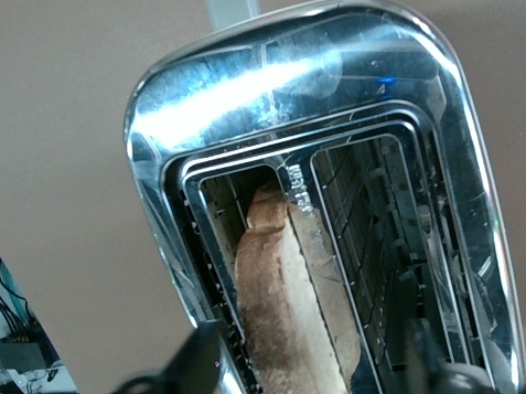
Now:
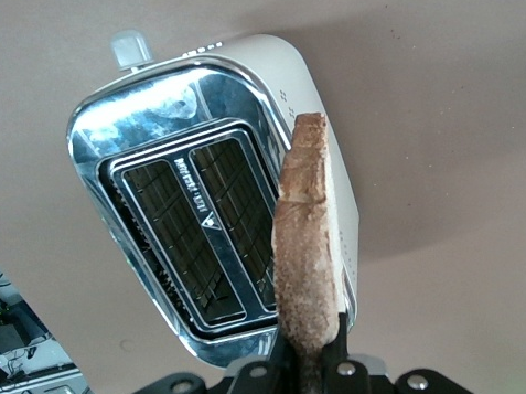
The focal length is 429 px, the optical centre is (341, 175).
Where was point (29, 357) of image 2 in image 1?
[49, 379]
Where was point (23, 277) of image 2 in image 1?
[48, 305]
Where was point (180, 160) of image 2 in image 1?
[294, 167]
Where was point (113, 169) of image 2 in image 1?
[186, 174]
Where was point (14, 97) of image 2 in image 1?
[66, 85]
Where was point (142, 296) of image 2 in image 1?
hidden
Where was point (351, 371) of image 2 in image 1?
on the gripper
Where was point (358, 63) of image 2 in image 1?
[506, 66]
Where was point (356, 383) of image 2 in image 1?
on the gripper
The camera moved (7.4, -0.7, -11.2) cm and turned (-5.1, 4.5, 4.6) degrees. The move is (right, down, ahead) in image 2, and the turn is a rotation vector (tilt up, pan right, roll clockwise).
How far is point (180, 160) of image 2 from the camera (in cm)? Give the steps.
Match in image 1: (294, 167)
Lens distortion: small
Without the rotation = (294, 167) rotated by (5.1, -4.5, -4.6) degrees = (257, 134)
Parallax in x = 257 − 180 = 77 px
Pixels from centre = 257 − 341 = -84 px
Depth = (focal length × move right − pixels from centre × move ahead) ÷ parallax = (429 × 7.4 − (-84) × (-11.2)) ÷ 77 = (3174.6 − 940.8) ÷ 77 = 2233.8 ÷ 77 = 29.0 cm
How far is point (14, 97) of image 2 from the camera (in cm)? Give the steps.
Match in image 1: (66, 85)
Lens distortion: small
Without the rotation = (66, 85) rotated by (5.1, -4.5, -4.6) degrees = (0, 64)
Parallax in y = 64 − 97 = -33 px
Pixels from centre = 64 − 175 = -111 px
Depth = (focal length × move down − pixels from centre × move ahead) ÷ parallax = (429 × (-0.7) − (-111) × (-11.2)) ÷ (-33) = (-300.3 − 1243.2) ÷ (-33) = -1543.5 ÷ (-33) = 46.8 cm
